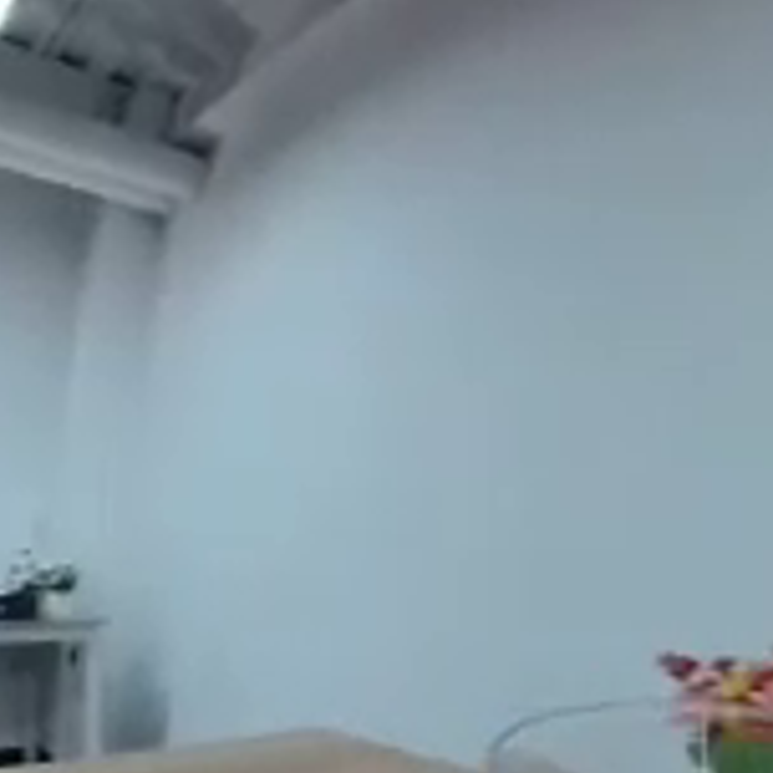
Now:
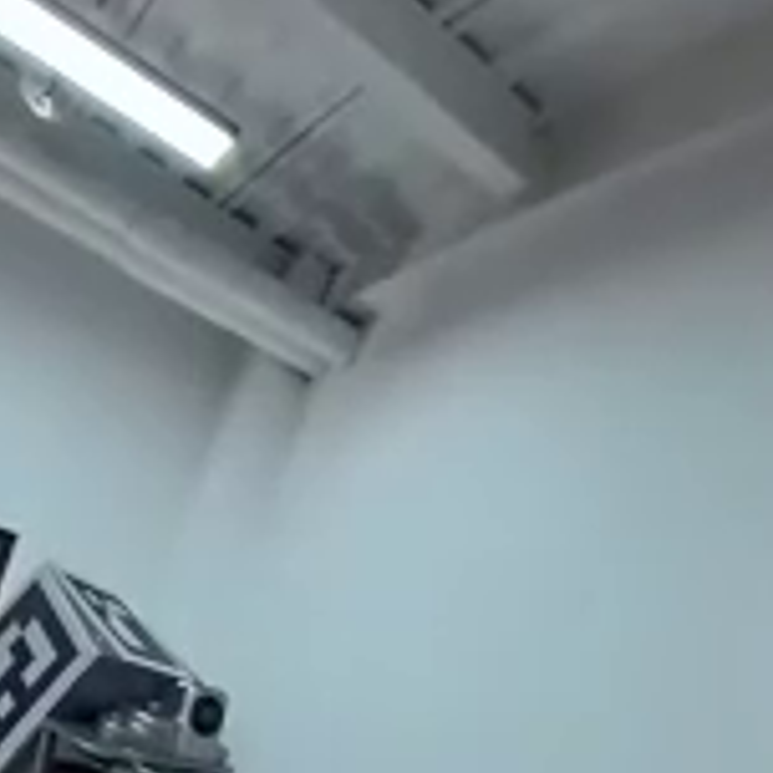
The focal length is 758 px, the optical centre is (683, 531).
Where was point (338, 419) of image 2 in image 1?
[191, 262]
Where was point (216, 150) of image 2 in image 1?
[2, 9]
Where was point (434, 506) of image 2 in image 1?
[290, 343]
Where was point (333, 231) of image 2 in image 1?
[164, 56]
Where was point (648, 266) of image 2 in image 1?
[475, 50]
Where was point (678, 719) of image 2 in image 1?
[535, 550]
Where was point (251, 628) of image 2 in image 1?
[129, 498]
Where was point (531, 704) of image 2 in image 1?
[400, 544]
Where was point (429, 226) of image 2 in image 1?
[261, 31]
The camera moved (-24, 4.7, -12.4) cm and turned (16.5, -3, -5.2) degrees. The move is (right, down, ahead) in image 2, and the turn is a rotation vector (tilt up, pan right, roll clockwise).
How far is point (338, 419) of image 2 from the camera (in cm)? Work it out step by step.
Match in image 1: (191, 262)
Lens distortion: too large to triangulate
Depth ≈ 302.9 cm
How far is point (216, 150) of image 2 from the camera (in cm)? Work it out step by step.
Match in image 1: (2, 9)
Lens distortion: too large to triangulate
Depth ≈ 198.0 cm
